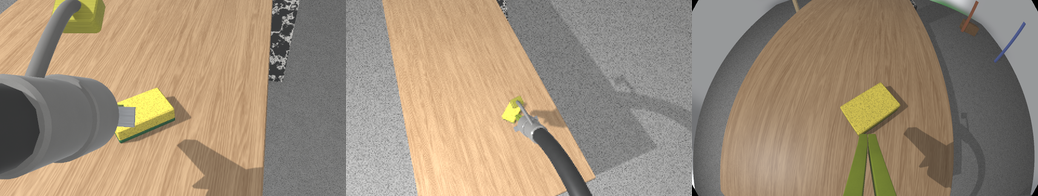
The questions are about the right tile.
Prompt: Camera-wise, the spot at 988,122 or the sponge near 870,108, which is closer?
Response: The sponge near 870,108

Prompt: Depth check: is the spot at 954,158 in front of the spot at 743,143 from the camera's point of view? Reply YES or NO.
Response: NO

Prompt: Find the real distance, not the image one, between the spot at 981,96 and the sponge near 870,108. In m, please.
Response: 1.841 m

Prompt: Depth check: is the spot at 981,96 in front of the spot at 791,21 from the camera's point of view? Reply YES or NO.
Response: NO

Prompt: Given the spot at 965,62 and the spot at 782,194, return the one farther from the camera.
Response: The spot at 965,62

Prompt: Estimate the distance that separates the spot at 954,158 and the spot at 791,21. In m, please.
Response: 1.629 m

